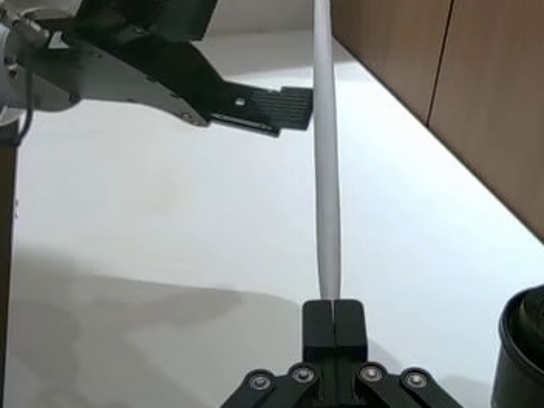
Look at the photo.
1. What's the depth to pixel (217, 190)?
65.1 cm.
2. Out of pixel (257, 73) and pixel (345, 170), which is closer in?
Pixel (345, 170).
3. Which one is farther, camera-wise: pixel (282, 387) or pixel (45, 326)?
Pixel (45, 326).
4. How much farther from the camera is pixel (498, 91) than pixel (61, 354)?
16.3 cm.
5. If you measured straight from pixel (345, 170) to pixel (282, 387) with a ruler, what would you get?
56.4 cm.
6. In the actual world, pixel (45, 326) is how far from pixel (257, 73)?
52.5 cm.
